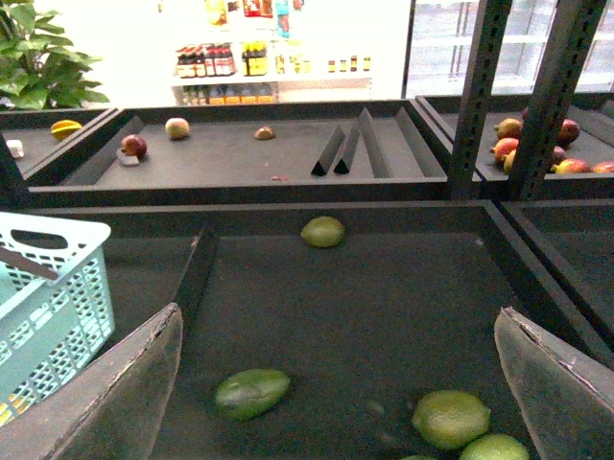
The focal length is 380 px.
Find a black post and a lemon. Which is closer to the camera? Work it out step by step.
Black post: pixel (577, 18), depth ≈ 62.5 cm
Lemon: pixel (451, 417), depth ≈ 43.6 cm
Depths: 43.6 < 62.5
Closer: lemon
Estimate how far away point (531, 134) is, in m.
0.767
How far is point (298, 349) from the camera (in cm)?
59.9
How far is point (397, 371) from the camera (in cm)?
55.7
